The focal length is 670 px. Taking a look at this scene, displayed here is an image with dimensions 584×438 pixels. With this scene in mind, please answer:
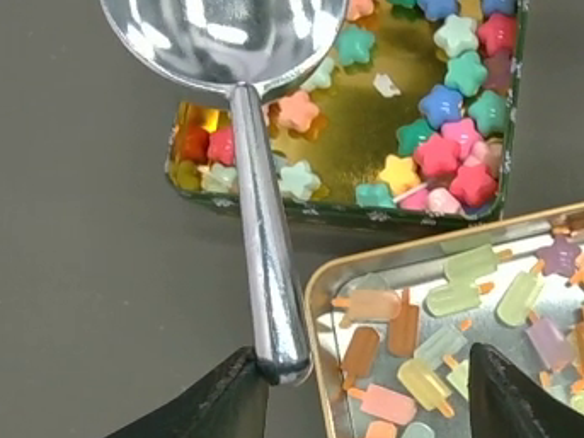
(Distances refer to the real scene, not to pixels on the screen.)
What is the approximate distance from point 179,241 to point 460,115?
175 mm

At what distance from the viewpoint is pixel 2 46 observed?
1.528 ft

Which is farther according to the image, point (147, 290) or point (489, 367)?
point (147, 290)

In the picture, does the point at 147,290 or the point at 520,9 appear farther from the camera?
the point at 147,290

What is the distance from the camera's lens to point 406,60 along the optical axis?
1.218 ft

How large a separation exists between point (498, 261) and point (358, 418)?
108mm

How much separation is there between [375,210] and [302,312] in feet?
0.603

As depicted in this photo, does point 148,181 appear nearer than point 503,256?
No

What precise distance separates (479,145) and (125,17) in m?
0.214

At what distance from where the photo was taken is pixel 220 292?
0.382 m

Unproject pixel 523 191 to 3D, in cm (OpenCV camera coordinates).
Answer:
(12.3, -1.4, 34.4)

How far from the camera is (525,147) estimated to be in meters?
0.349

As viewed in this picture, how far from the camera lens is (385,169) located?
0.352 m

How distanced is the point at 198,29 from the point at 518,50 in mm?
199

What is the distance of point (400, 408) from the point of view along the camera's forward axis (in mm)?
331

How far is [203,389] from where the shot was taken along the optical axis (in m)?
0.114

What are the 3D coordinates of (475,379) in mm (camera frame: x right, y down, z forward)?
(36, 31, 125)

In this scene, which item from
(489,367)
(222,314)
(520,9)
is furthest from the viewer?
(222,314)

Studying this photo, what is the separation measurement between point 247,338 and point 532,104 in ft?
0.659

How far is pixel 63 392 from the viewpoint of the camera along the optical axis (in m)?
0.397

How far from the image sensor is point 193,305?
38.5 cm

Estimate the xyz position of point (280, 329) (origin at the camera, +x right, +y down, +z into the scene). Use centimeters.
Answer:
(-0.2, 2.2, 13.3)

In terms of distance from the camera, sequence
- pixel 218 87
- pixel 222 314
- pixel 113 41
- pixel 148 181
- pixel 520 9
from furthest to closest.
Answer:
1. pixel 113 41
2. pixel 148 181
3. pixel 222 314
4. pixel 520 9
5. pixel 218 87
